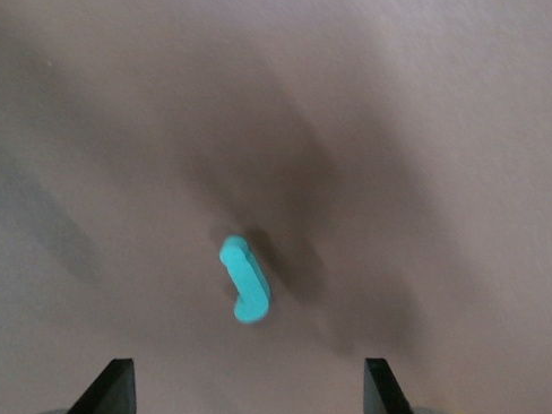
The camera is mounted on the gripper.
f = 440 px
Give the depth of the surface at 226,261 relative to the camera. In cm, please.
16 cm.
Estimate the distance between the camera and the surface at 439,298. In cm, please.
17 cm.
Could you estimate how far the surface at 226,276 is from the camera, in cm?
17 cm.
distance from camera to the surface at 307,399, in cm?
20 cm.
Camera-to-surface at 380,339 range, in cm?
18 cm.
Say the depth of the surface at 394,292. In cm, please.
17 cm.
